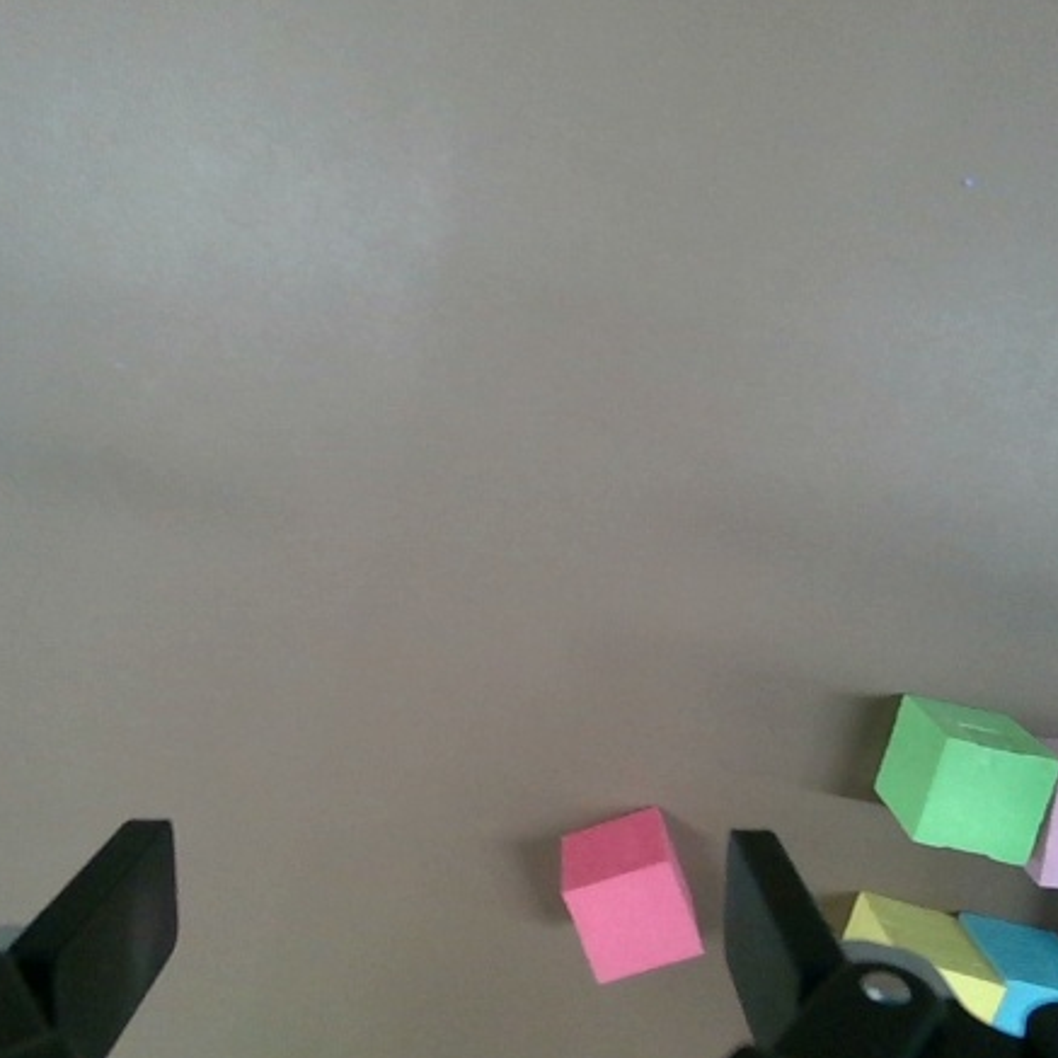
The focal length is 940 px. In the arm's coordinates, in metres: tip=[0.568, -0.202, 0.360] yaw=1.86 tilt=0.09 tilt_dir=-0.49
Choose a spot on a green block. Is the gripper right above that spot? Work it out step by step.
Green block: pixel (969, 780)
Spot straight below the gripper: (534, 534)
Offset right in the picture ≈ 0.220 m
Offset up in the picture ≈ -0.120 m
Picture right, in the arm's axes = (cos(yaw), sin(yaw)) = (cos(1.86), sin(1.86)) = (-0.285, 0.958)
Picture up, in the arm's axes = (-sin(yaw), cos(yaw)) = (-0.958, -0.285)
Move = offset right × picture right + offset up × picture up = 0.220 × (-0.285, 0.958) + (-0.120) × (-0.958, -0.285) = (0.052, 0.245) m
Goal = tip + move = (0.568, -0.202) + (0.052, 0.245) = (0.620, 0.043) m
Length of the move = √(0.052² + 0.245²) = 0.250 m
Lined up (within 0.02 m)? 0.250 ≥ 0.02, so no
